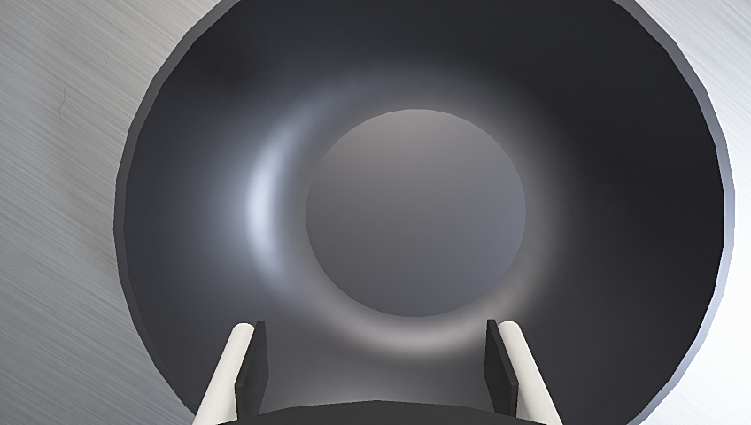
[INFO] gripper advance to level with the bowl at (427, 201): 94 mm
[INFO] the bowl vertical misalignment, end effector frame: 2 mm up
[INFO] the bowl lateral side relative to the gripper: right
